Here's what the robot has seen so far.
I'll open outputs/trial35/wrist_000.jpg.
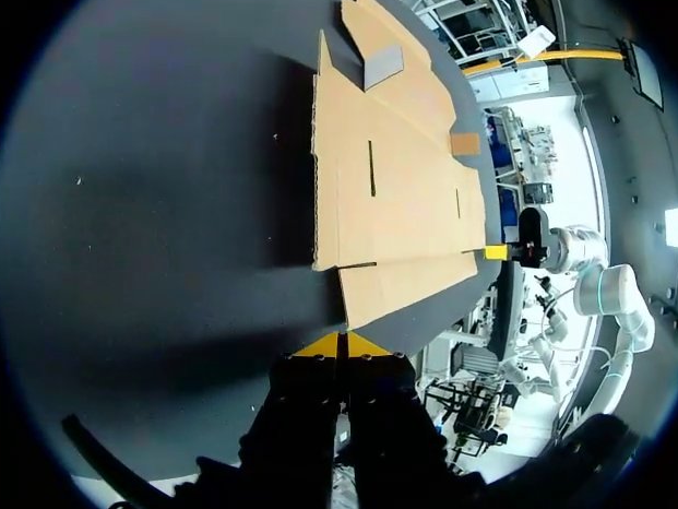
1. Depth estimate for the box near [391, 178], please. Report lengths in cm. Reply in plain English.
Estimated at 17.2 cm.
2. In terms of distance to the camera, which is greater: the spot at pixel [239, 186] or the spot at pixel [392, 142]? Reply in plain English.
The spot at pixel [392, 142], it's more distant.
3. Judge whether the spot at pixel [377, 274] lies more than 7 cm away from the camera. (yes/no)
yes
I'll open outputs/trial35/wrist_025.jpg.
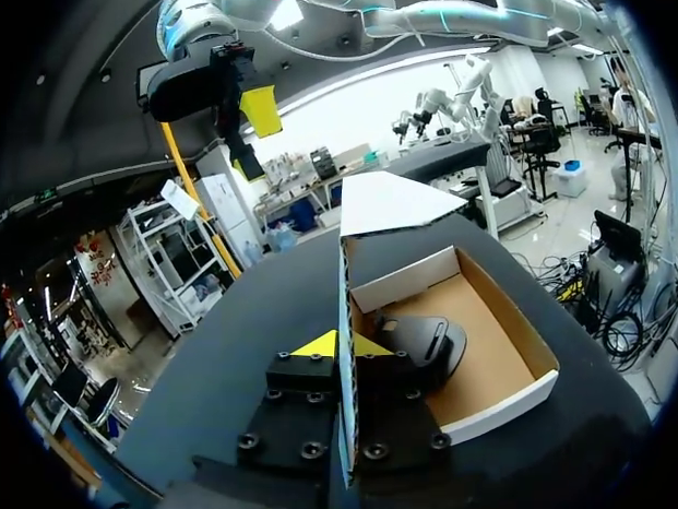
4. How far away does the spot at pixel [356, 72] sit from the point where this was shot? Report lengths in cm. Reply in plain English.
The camera is 350.3 cm from the spot at pixel [356, 72].
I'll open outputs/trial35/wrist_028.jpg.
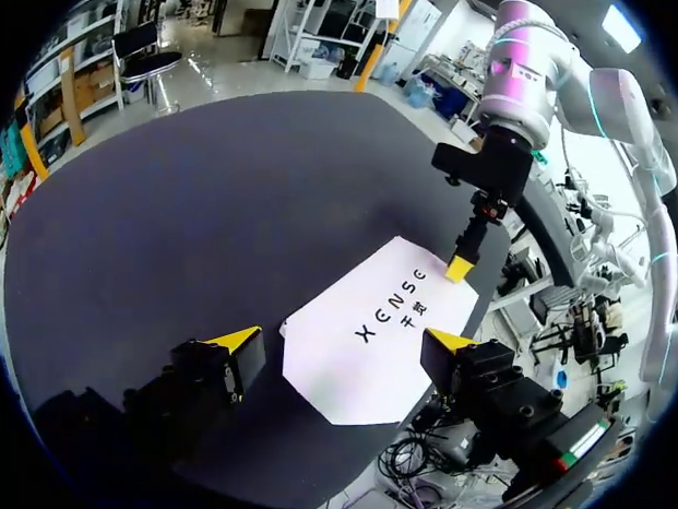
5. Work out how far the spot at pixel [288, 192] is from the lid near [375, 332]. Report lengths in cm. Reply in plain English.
approx 22.7 cm
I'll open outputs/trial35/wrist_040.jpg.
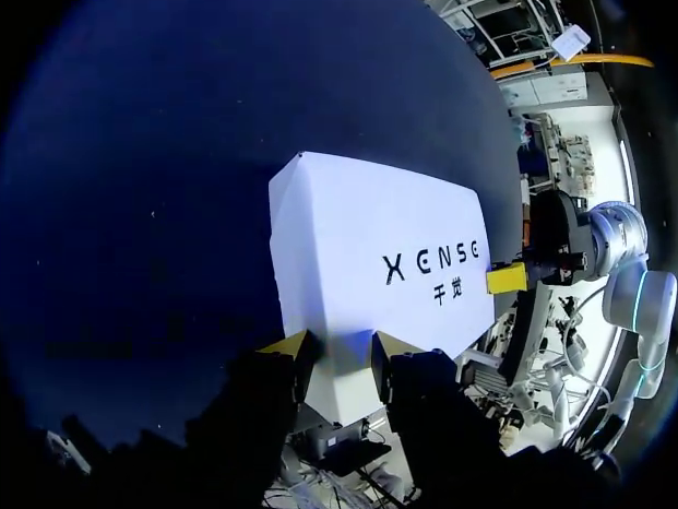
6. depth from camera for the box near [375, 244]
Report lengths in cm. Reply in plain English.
I'd estimate 11.2 cm.
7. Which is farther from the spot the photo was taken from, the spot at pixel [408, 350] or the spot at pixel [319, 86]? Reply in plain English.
The more distant is the spot at pixel [319, 86].
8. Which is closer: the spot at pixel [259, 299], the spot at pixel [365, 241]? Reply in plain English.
The spot at pixel [365, 241] is nearer the lens.
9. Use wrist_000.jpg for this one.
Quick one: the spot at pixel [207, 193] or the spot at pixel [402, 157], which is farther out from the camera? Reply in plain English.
The spot at pixel [402, 157], I'd say.
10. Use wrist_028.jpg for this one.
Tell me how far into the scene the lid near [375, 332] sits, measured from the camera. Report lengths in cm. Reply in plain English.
About 24.3 cm.
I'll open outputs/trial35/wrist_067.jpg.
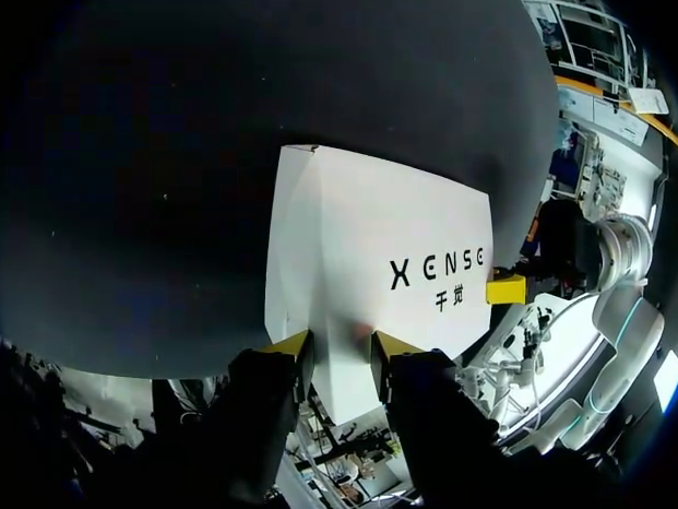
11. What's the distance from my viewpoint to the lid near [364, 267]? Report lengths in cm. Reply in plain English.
The lid near [364, 267] sits about 10.3 cm away.
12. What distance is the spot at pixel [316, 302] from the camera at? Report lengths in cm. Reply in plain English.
10.1 cm from the camera.
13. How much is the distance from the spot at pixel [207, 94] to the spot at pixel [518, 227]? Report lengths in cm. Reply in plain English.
roughly 57.0 cm
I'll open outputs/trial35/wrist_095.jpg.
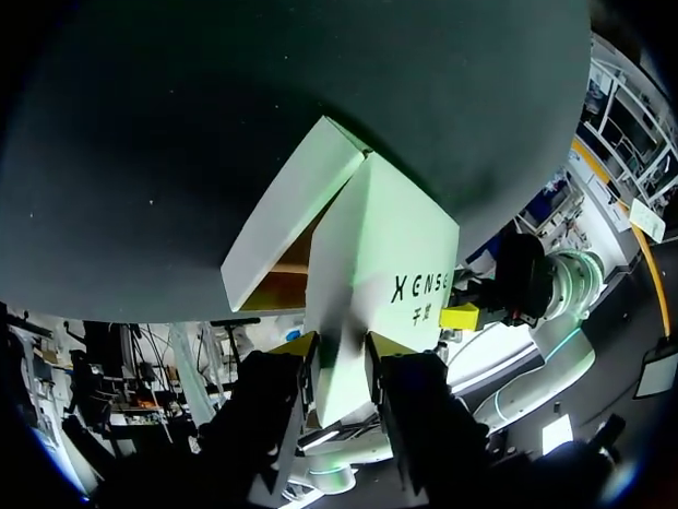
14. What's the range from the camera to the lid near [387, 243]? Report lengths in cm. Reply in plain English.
Somewhere near 11.0 cm.
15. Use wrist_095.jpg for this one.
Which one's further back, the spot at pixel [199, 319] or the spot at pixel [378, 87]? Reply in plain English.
That would be the spot at pixel [199, 319].
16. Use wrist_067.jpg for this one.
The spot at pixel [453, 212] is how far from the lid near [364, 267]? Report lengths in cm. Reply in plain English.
About 9.3 cm.
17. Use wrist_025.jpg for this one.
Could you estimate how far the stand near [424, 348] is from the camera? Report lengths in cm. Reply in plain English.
About 16.2 cm.
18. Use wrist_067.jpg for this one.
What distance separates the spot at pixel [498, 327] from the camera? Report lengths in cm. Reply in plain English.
Roughly 103.9 cm.
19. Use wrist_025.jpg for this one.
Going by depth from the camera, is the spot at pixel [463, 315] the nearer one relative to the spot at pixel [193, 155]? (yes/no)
yes
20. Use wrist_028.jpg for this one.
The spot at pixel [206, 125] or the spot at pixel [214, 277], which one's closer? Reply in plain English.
The spot at pixel [214, 277] is closer to the camera.
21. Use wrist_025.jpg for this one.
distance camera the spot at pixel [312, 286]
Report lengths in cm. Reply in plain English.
Around 42.3 cm.
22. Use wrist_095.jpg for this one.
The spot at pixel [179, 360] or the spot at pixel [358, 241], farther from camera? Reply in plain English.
The spot at pixel [179, 360] sits farther back.
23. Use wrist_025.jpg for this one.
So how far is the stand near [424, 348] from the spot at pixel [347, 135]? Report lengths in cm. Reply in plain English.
approx 489.5 cm
